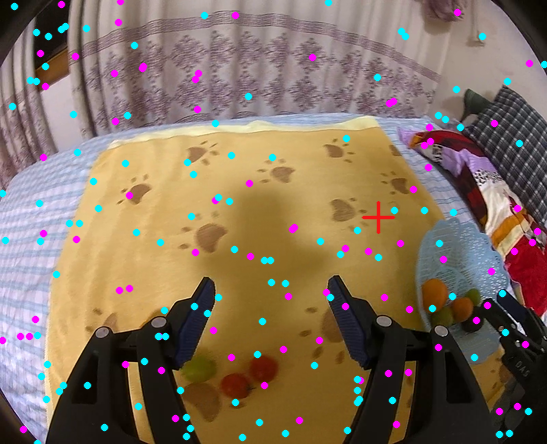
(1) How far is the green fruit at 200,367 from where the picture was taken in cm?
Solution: 15.2 cm
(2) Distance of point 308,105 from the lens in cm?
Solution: 70.6 cm
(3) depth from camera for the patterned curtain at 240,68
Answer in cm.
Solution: 57.8 cm
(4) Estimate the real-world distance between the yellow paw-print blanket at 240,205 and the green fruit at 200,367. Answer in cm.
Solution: 21.3 cm
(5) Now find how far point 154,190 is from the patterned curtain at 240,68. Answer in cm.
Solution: 57.0 cm
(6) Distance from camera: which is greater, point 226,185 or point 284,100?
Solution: point 284,100
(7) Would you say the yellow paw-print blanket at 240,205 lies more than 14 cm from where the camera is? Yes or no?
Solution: yes
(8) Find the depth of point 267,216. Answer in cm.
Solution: 28.6 cm
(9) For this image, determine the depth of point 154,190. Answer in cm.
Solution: 29.6 cm
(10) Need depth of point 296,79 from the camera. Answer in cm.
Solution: 64.3 cm
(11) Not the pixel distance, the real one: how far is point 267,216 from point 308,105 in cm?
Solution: 63.1 cm
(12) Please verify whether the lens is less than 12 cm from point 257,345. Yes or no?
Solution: no
